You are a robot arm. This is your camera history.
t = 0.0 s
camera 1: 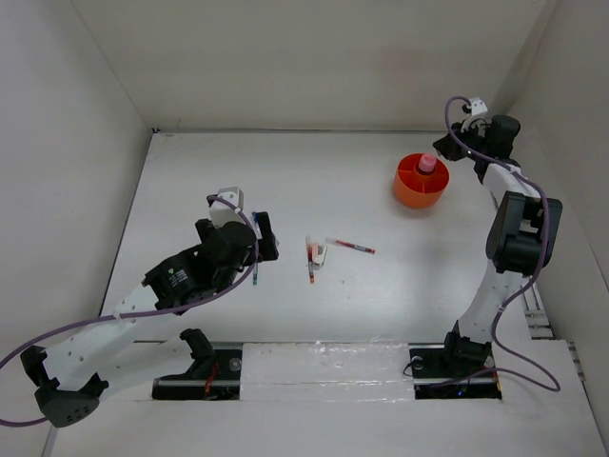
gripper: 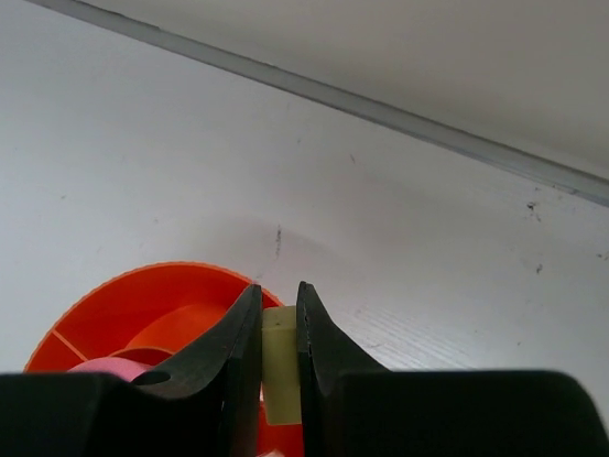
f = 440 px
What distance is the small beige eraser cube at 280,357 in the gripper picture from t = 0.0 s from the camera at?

Depth: 12.1 cm.

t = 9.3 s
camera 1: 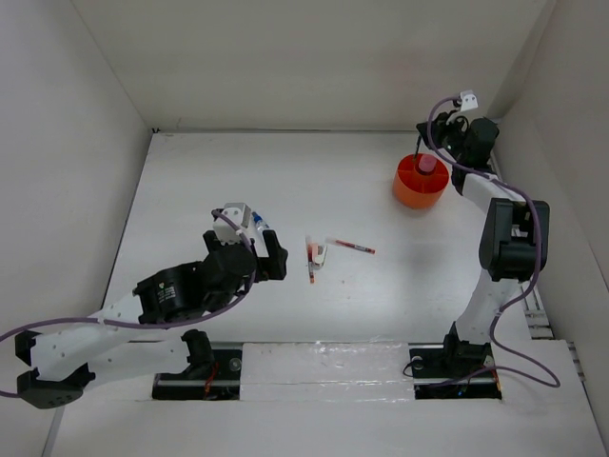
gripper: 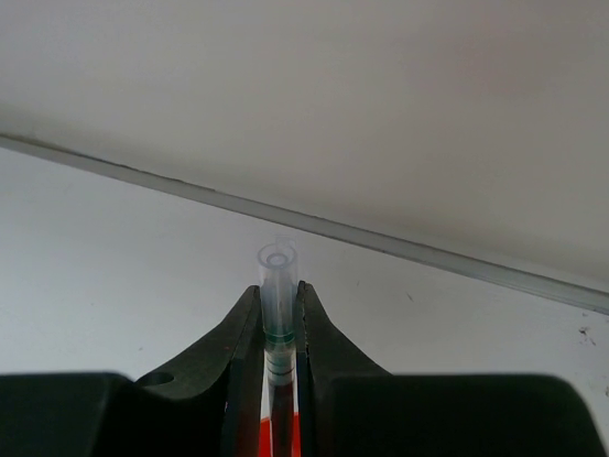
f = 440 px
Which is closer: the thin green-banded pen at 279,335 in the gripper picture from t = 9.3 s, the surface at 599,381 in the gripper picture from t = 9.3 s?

That would be the thin green-banded pen at 279,335 in the gripper picture from t = 9.3 s.

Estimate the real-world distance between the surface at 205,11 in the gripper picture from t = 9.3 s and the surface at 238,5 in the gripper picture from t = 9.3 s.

Looks like 3.0 cm.

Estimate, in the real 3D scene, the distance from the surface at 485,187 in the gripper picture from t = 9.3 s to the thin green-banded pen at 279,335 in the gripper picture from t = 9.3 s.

They're about 24.9 cm apart.

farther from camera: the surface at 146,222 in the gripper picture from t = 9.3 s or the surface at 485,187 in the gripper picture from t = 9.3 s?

The surface at 146,222 in the gripper picture from t = 9.3 s, it's more distant.

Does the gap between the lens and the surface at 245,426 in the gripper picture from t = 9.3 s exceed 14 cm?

No.

